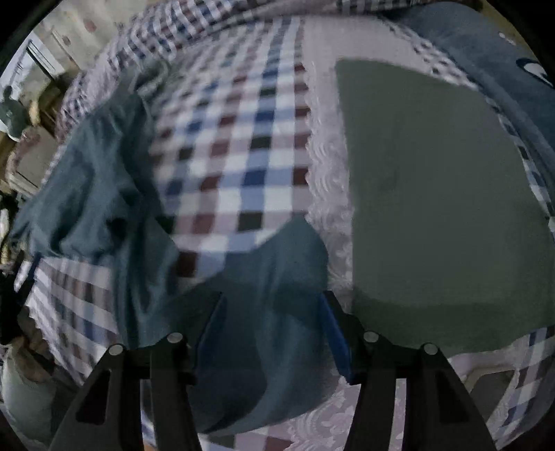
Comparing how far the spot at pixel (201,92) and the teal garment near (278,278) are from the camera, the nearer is the teal garment near (278,278).
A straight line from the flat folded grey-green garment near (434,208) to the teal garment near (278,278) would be 13.2 cm long.
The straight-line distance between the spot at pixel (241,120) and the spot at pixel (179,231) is 15.9 cm.
